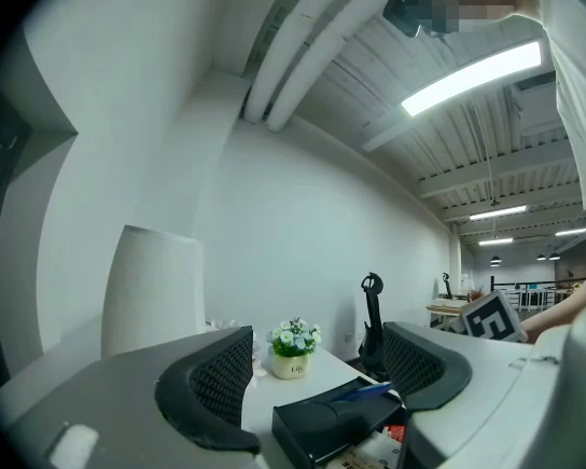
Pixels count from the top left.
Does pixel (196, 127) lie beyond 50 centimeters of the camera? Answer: yes
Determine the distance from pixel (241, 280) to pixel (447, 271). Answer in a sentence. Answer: The real-world distance between pixel (241, 280) and pixel (447, 271) is approximately 479 centimeters.
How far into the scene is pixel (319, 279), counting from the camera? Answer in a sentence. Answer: From the viewpoint of this photo, pixel (319, 279) is 143 centimeters away.
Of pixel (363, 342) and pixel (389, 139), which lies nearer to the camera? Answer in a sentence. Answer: Measured from the camera, the closer of pixel (363, 342) and pixel (389, 139) is pixel (363, 342).
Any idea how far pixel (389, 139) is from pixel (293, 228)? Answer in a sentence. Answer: The distance from pixel (389, 139) to pixel (293, 228) is 148 centimeters.
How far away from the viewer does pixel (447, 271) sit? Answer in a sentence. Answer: Seen from the camera, pixel (447, 271) lies at a depth of 306 centimeters.
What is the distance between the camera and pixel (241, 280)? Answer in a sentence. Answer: From the viewpoint of this photo, pixel (241, 280) is 116 centimeters away.
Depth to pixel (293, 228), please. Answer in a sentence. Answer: The estimated depth of pixel (293, 228) from the camera is 139 centimeters.
